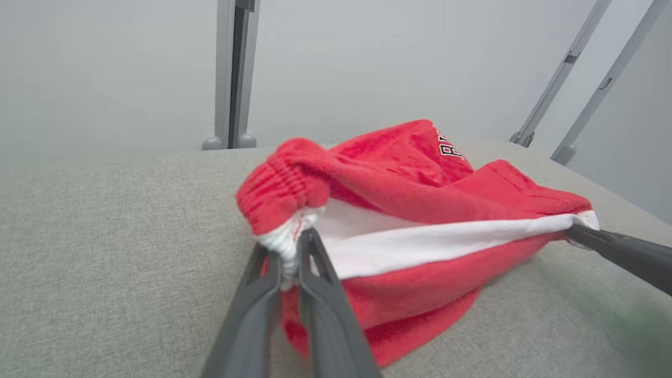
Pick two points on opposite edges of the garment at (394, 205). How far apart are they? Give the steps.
Physical size: about 15.5 cm
Edge pixels: (350, 139), (465, 311)
Size in pixels = sqrt((465 - 350)^2 + (311 - 139)^2) = 207 px
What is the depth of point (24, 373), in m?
0.146
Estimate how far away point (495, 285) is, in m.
0.241
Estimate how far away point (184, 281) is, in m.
0.201
